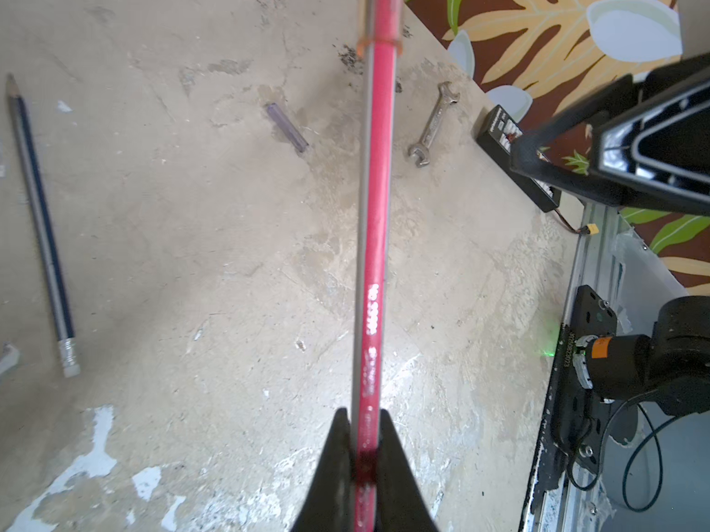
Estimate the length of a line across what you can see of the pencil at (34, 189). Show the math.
Actual size ~ 18.9 cm
Edges: (11, 74), (73, 376)
Size in pixels = sqrt((73 - 11)**2 + (376 - 74)**2) = 308 px
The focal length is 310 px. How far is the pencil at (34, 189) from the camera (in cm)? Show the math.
Distance from the camera = focal length * actual size / size in pixels = 310 * 18.9 / 308 = 19.0 cm
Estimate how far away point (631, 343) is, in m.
0.320
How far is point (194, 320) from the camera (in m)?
0.209
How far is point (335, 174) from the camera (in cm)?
29.5
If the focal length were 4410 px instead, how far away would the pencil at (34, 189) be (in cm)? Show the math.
Distance from the camera = focal length * actual size / size in pixels = 4410 * 18.9 / 308 = 270.6 cm
